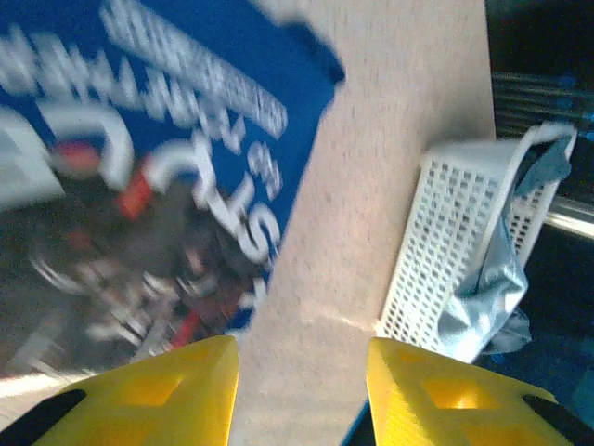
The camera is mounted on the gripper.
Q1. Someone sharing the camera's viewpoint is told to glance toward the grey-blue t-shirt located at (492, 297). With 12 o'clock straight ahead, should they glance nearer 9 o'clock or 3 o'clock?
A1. 3 o'clock

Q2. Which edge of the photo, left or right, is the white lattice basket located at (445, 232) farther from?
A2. left

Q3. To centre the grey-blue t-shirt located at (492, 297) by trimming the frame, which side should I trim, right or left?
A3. left

